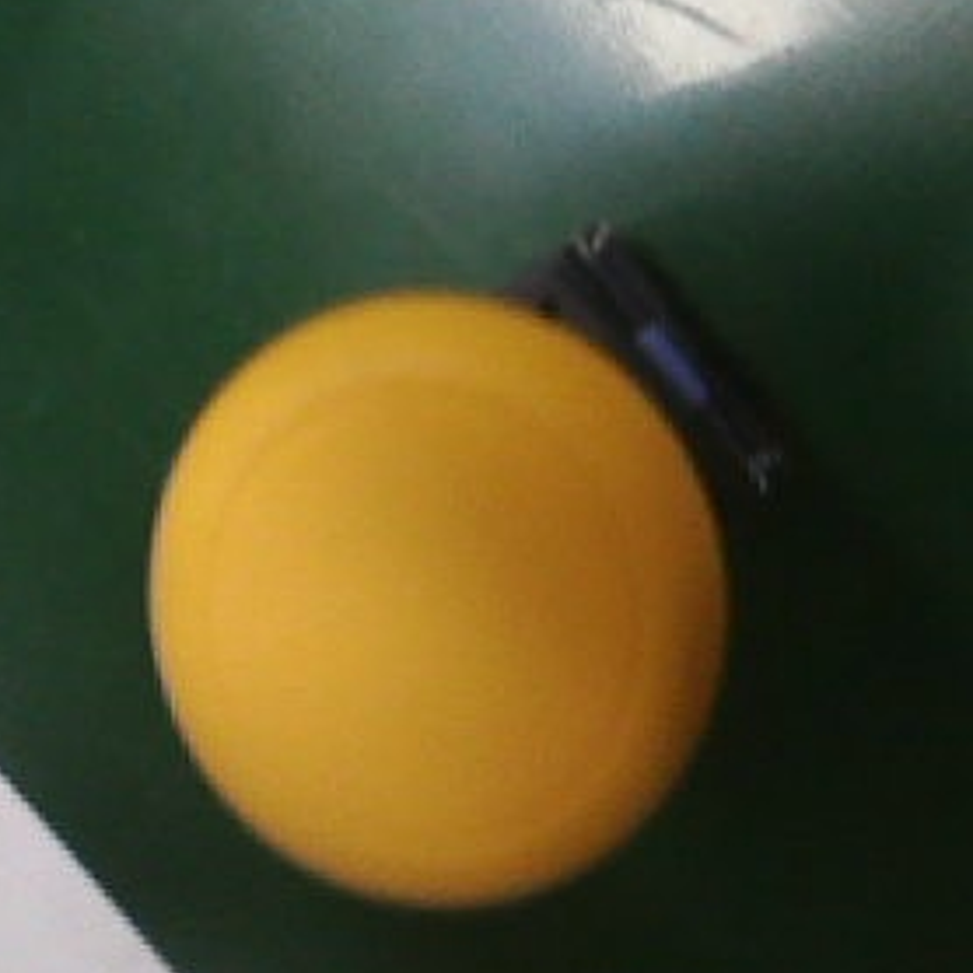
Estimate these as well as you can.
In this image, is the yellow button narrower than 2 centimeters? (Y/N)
N
